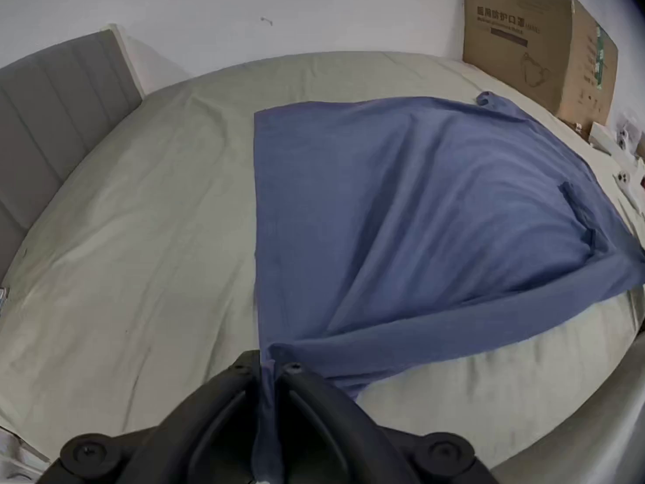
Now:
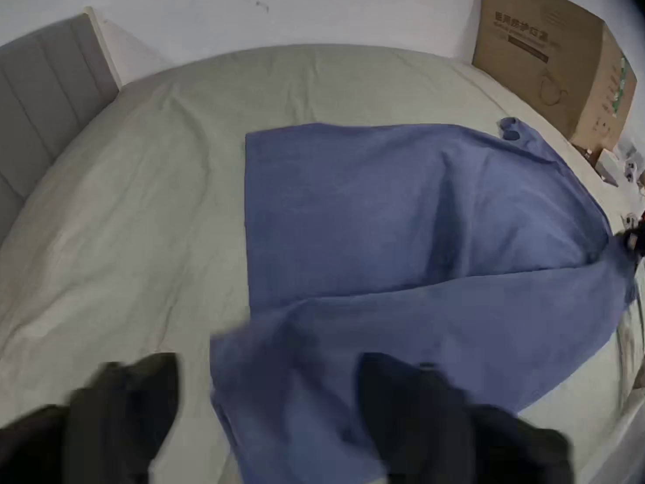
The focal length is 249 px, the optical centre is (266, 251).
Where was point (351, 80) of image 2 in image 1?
[343, 75]
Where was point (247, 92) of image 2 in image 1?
[256, 89]
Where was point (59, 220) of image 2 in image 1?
[99, 185]
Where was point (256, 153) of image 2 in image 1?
[263, 124]
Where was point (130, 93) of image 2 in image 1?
[152, 100]
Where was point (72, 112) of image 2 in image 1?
[102, 113]
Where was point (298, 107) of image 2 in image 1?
[297, 95]
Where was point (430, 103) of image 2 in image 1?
[411, 86]
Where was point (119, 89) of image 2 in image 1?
[142, 98]
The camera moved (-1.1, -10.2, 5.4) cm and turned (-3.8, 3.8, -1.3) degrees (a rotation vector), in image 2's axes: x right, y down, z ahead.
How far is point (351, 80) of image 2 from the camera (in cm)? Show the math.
Match in image 1: (343, 75)
Lens distortion: too large to triangulate
Estimated depth ≈ 41.9 cm
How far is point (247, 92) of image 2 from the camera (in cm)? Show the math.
Match in image 1: (256, 89)
Lens distortion: too large to triangulate
Estimated depth ≈ 41.8 cm
